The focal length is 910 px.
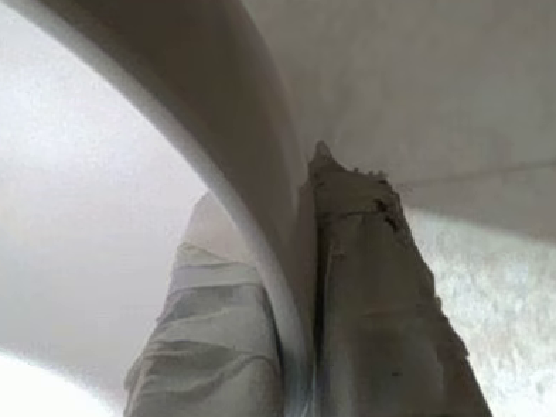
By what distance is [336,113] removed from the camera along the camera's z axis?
2.434 ft

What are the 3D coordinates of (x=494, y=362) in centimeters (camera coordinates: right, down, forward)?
(18.0, 13.0, 78.0)

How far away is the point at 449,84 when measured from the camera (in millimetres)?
710

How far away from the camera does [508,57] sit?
694mm

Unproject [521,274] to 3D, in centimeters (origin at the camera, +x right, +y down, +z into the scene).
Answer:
(19.2, 5.4, 74.6)

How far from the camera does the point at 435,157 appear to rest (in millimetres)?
730

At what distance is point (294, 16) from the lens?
0.727 m

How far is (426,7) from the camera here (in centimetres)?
70.1

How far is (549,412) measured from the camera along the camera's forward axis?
78.5cm

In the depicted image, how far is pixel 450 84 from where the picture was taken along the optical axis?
70.9 centimetres

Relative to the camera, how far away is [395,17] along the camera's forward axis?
70.9 centimetres
